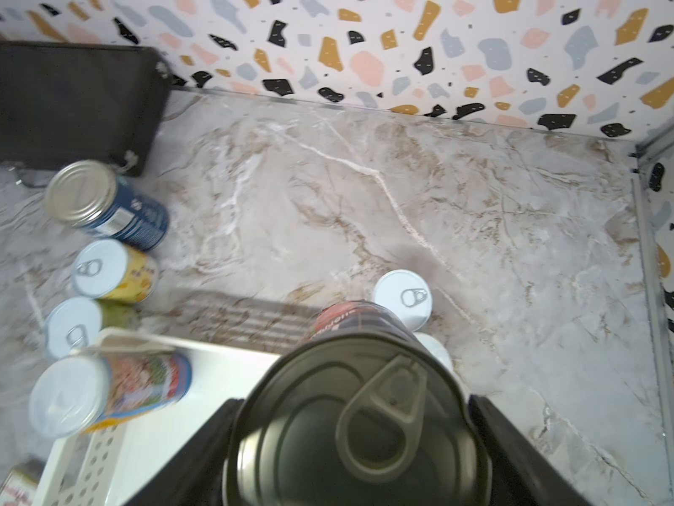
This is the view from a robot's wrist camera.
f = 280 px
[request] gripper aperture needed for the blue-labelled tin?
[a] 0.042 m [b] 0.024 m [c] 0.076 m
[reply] c
